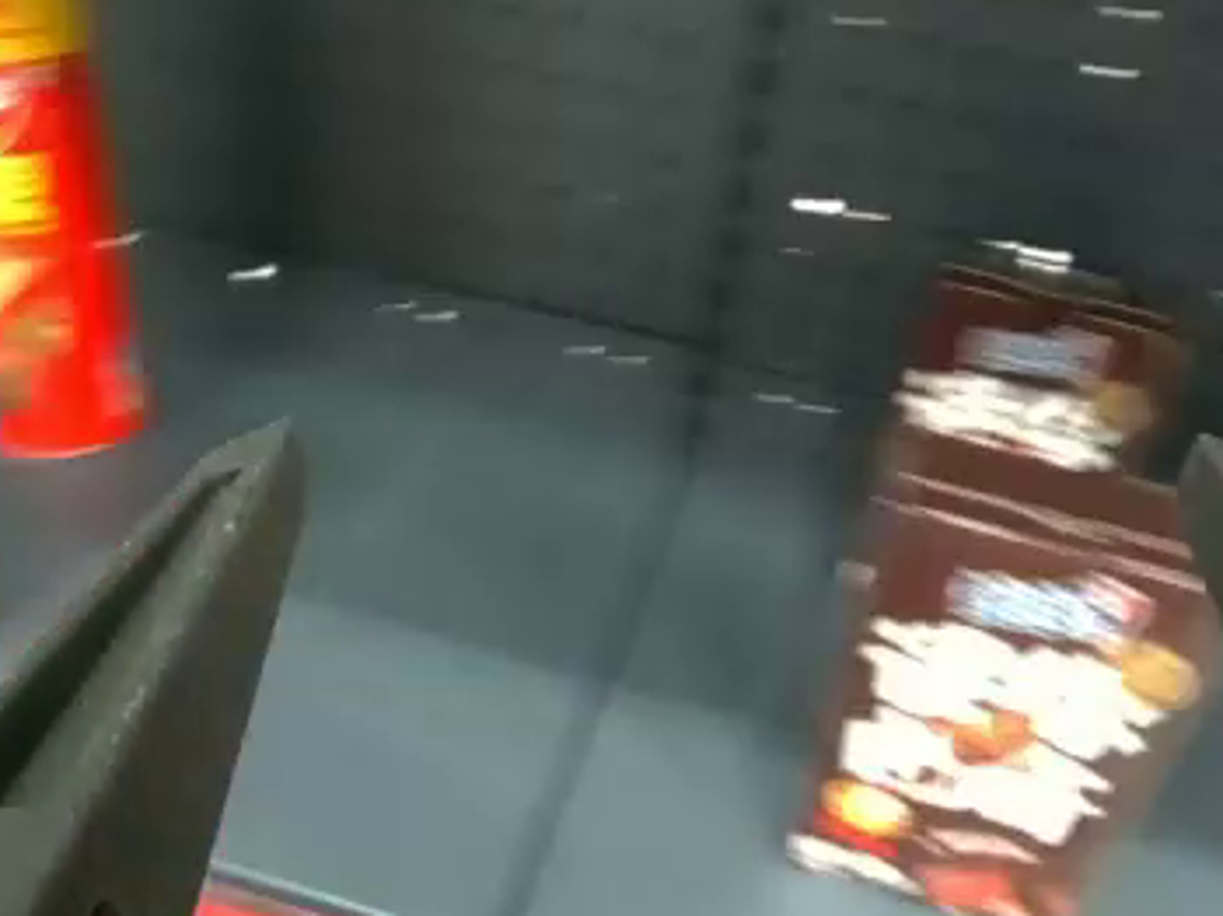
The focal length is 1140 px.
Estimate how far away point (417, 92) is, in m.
0.568
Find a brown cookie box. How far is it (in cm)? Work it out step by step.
Position in the image: (980, 791)
Endpoints: (840, 676), (1171, 761)
Size in the image = sqrt((1171 - 840)^2 + (761 - 676)^2) = 342 px
Real size ≈ 9.3 cm
Distance from the camera = focal length * real size / size in the image = 1140 * 9.3 / 342 = 31.0 cm
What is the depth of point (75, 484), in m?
0.481
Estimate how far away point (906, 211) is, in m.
0.553
